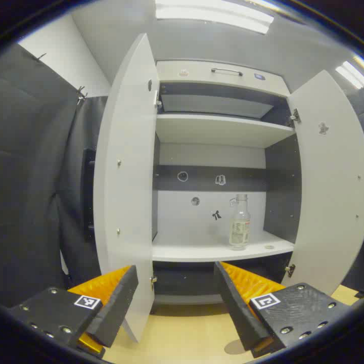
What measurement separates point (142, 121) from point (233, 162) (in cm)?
53.8

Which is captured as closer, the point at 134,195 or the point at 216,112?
the point at 134,195

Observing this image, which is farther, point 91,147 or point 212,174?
point 91,147

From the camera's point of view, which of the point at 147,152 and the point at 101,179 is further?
the point at 147,152

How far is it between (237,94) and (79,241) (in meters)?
1.122

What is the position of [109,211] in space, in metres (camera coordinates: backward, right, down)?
(-0.162, -0.079, 0.037)

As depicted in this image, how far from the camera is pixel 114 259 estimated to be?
0.525 ft

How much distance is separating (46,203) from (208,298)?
0.915 m

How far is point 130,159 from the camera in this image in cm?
23.9

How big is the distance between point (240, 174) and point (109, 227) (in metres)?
0.677

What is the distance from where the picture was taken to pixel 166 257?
413 millimetres

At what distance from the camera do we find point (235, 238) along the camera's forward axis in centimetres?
47.8

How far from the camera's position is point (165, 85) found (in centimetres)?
49.0

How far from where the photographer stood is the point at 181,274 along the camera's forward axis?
612mm

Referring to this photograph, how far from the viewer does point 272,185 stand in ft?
2.163

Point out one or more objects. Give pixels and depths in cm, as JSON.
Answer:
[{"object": "bottle", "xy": [239, 222], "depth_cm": 47.4}, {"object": "cabinet", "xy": [221, 131], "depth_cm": 56.1}]

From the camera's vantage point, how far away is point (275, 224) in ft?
1.956

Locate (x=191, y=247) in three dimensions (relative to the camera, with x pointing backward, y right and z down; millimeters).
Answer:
(-514, 36, 255)
